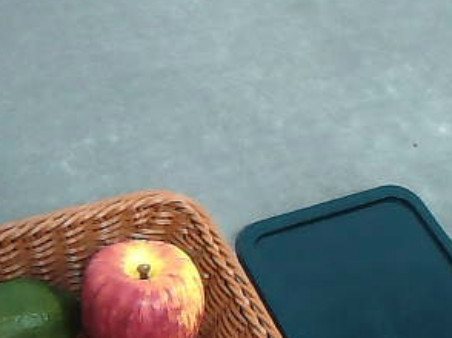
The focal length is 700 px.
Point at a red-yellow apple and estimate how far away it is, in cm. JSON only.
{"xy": [143, 288], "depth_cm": 38.5}
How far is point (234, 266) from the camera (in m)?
0.429
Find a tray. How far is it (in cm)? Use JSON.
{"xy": [386, 317], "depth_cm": 50.3}
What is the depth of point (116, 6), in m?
0.673
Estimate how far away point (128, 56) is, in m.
0.633
